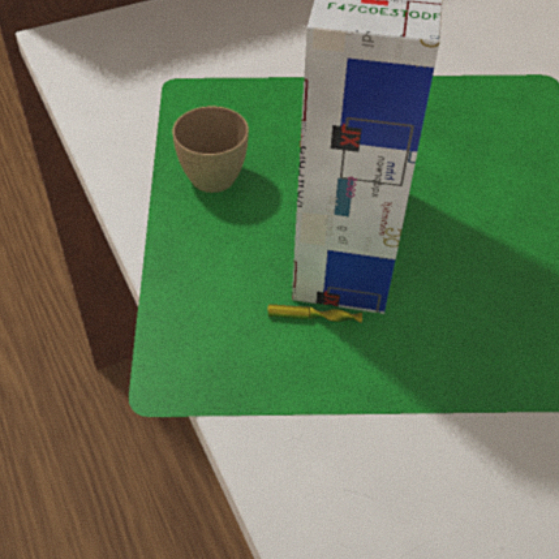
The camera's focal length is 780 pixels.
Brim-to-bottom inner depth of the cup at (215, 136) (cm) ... 5.4
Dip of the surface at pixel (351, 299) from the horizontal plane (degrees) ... 90
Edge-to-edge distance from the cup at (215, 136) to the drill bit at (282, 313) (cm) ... 13.7
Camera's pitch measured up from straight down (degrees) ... 40
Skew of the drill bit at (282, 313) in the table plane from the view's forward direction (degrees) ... 87
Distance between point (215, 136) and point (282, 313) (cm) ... 20.7
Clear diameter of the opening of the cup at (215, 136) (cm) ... 6.5
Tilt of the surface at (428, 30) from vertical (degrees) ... 90
